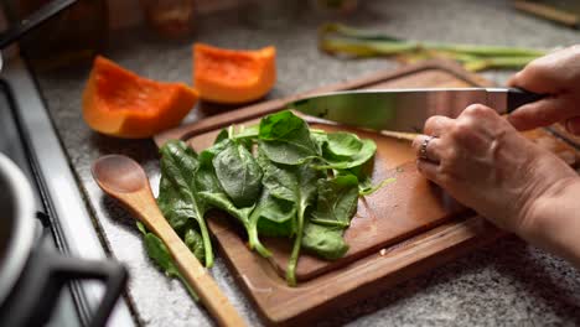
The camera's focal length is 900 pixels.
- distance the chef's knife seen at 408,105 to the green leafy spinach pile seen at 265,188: 17 cm
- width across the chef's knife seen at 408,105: 4 cm
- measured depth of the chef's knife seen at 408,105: 83 cm
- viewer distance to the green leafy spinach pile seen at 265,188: 75 cm
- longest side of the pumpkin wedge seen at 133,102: 10 cm
